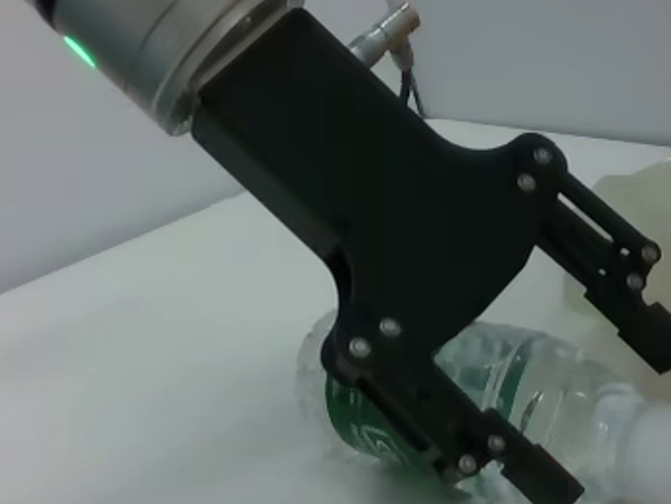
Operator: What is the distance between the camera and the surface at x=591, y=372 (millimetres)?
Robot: About 371 millimetres
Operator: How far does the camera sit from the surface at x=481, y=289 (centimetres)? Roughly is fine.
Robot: About 31 centimetres
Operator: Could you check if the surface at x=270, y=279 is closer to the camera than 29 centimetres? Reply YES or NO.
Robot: NO
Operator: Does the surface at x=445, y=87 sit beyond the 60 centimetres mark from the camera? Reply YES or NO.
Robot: YES
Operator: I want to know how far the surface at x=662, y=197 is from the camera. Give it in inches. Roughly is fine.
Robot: About 20 inches
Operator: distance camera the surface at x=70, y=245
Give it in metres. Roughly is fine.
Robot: About 0.88 metres
